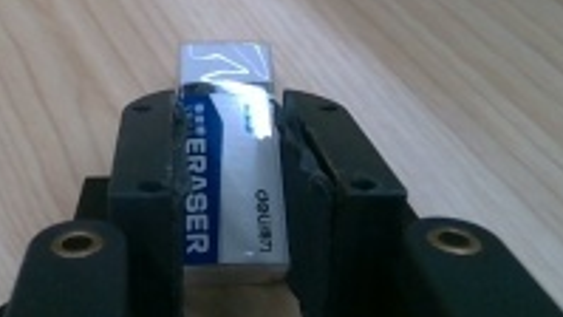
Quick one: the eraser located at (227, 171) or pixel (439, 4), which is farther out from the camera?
Pixel (439, 4)
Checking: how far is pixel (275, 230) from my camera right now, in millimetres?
About 85 millimetres
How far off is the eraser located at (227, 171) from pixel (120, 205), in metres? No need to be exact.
About 0.02 metres
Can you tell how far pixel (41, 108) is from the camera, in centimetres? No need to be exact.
About 12 centimetres
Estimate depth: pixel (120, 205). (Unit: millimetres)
About 67 millimetres
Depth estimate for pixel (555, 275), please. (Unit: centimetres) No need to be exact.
About 12 centimetres
